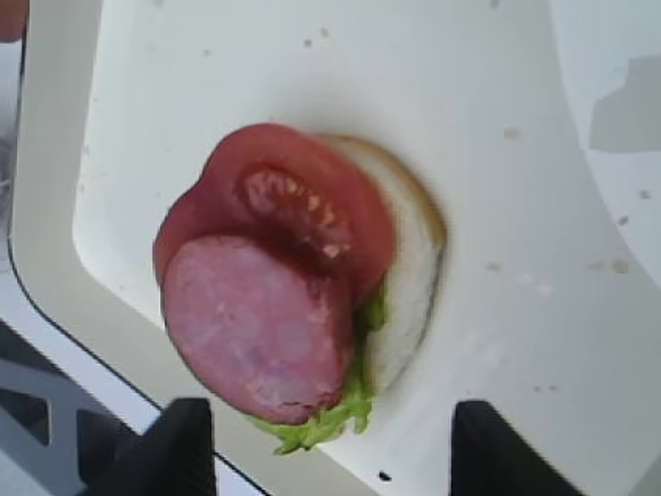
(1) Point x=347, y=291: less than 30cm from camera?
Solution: Yes
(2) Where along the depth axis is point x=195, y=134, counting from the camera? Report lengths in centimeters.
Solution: It's 27.0cm away.
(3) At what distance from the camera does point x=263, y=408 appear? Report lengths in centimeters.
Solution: 23.7cm.
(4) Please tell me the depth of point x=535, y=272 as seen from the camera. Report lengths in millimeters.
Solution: About 216mm.
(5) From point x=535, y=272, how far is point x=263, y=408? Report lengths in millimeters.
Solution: Best guess: 93mm.
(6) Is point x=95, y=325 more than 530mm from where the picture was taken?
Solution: No
